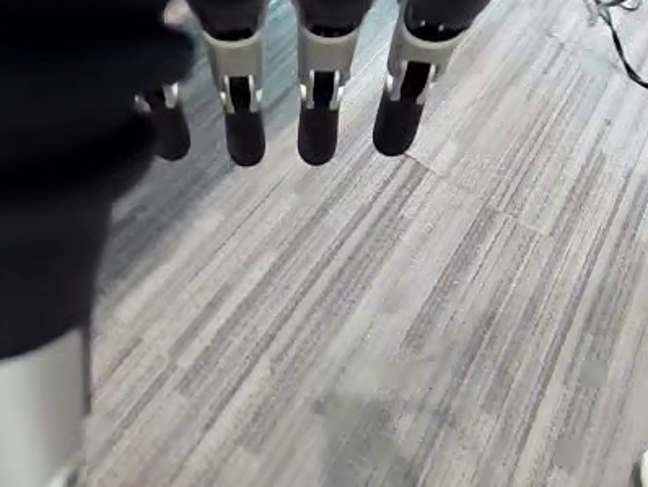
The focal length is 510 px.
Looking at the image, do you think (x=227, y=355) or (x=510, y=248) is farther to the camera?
(x=510, y=248)

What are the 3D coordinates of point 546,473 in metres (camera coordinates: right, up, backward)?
(0.239, -0.248, -0.549)

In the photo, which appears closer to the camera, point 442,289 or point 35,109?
point 35,109

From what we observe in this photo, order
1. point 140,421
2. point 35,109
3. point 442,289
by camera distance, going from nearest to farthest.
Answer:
point 35,109 < point 140,421 < point 442,289

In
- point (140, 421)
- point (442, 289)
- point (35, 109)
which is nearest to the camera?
point (35, 109)

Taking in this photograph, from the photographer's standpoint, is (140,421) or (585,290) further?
(585,290)

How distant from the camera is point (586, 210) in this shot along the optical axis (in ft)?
2.42

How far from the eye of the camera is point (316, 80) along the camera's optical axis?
15.9 cm

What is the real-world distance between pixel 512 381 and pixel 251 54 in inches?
21.57

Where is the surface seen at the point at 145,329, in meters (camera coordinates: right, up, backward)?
(-0.194, -0.094, -0.546)

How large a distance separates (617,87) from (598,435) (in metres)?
0.59

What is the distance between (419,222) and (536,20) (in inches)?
19.95

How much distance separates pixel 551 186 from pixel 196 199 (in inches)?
19.73

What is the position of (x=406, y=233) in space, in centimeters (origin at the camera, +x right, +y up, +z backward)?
(10.7, 1.2, -67.0)

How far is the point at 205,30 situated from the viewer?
0.14 metres

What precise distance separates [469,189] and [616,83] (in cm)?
38.0

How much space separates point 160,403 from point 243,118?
1.388 feet

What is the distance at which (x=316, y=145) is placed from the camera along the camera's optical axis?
178 mm

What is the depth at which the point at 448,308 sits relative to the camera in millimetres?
626

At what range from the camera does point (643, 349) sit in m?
0.65

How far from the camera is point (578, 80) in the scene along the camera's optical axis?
870 millimetres

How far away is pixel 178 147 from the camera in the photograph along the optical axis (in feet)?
0.57

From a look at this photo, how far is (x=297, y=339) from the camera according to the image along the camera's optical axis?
573 millimetres
